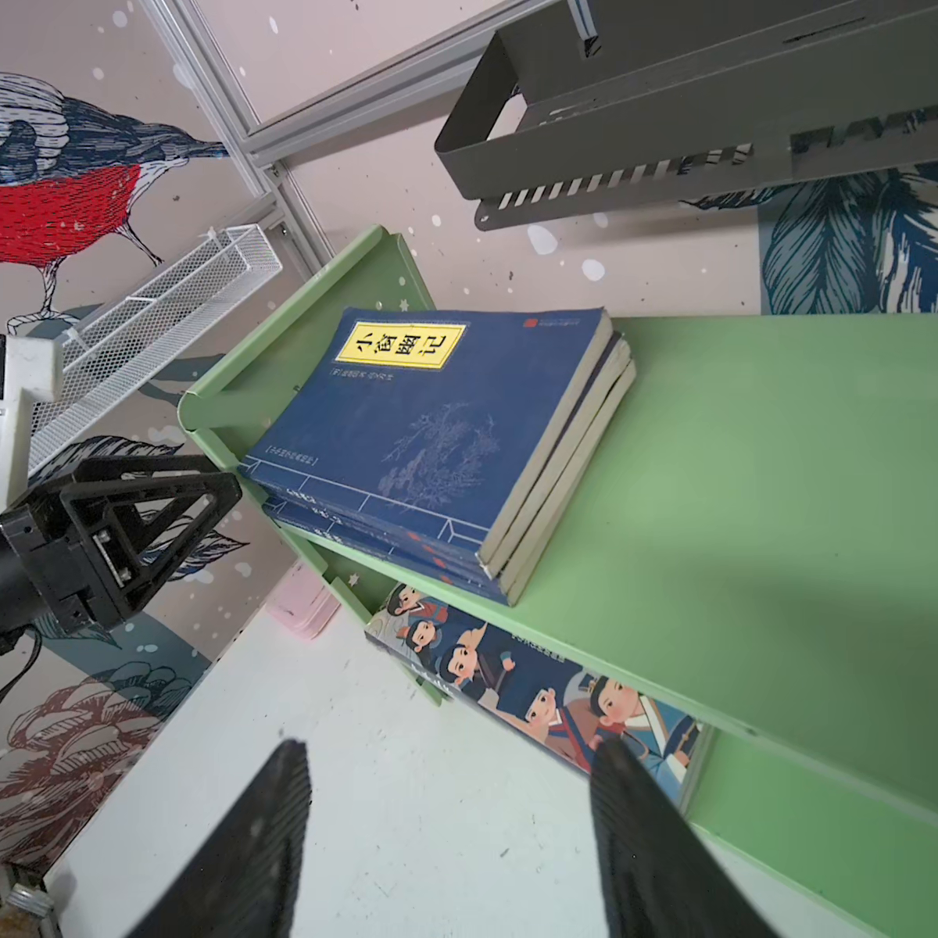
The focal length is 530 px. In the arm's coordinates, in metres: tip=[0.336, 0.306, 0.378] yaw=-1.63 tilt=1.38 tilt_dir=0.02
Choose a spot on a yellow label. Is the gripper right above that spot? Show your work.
Yellow label: pixel (383, 343)
Going straight down, the gripper lands at: (573, 905)
Offset right in the picture ≈ -0.054 m
Offset up in the picture ≈ 0.252 m
Picture right, in the arm's axes = (cos(yaw), sin(yaw)) = (cos(-1.63), sin(-1.63)) = (-0.059, -0.998)
Picture up, in the arm's axes = (-sin(yaw), cos(yaw)) = (0.998, -0.059)
Move = offset right × picture right + offset up × picture up = -0.054 × (-0.059, -0.998) + 0.252 × (0.998, -0.059) = (0.255, 0.039) m
Goal = tip + move = (0.336, 0.306) + (0.255, 0.039) = (0.591, 0.345) m
Distance to move = √(0.255² + 0.039²) = 0.258 m
Lined up (within 0.02 m)? 0.258 ≥ 0.02, so no
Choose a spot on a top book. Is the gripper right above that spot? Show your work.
Top book: pixel (414, 434)
Going straight down, the gripper lands at: (573, 905)
Offset right in the picture ≈ -0.034 m
Offset up in the picture ≈ 0.165 m
Picture right, in the arm's axes = (cos(yaw), sin(yaw)) = (cos(-1.63), sin(-1.63)) = (-0.059, -0.998)
Picture up, in the arm's axes = (-sin(yaw), cos(yaw)) = (0.998, -0.059)
Move = offset right × picture right + offset up × picture up = -0.034 × (-0.059, -0.998) + 0.165 × (0.998, -0.059) = (0.167, 0.024) m
Goal = tip + move = (0.336, 0.306) + (0.167, 0.024) = (0.503, 0.330) m
Distance to move = √(0.167² + 0.024²) = 0.169 m
Lined up (within 0.02 m)? 0.169 ≥ 0.02, so no
